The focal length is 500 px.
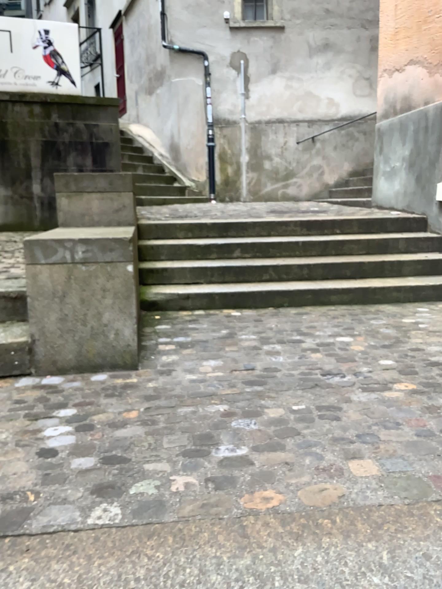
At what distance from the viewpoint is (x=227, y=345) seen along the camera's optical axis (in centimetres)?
284

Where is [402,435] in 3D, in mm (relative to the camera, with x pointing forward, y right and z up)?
(1745, 643, -517)

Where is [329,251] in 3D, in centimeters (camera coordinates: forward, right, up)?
(439, 97, 33)

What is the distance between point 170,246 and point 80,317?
1.97 m

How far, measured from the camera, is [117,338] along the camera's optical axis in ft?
7.98

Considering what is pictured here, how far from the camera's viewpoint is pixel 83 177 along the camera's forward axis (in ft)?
10.7

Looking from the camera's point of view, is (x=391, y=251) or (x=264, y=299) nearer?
(x=264, y=299)

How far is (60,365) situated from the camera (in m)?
2.40

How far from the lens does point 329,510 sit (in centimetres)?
134

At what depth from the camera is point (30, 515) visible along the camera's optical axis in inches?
53.0

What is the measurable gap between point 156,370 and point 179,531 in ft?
3.97

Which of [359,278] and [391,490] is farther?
[359,278]

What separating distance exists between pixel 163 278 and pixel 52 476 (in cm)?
251

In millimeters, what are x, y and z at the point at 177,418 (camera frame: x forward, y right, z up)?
(1900, -164, -501)

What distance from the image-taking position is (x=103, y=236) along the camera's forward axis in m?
2.33

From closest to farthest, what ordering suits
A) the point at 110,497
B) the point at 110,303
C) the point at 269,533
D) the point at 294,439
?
the point at 269,533
the point at 110,497
the point at 294,439
the point at 110,303

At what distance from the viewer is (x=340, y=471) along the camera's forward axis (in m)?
1.52

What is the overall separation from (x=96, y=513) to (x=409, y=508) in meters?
0.85

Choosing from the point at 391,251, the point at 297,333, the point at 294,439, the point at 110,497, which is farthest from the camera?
the point at 391,251

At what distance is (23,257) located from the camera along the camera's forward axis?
2.33 metres

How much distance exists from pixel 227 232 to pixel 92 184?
1583mm

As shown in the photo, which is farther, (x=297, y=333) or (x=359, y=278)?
(x=359, y=278)

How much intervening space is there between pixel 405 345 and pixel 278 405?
1.10 metres
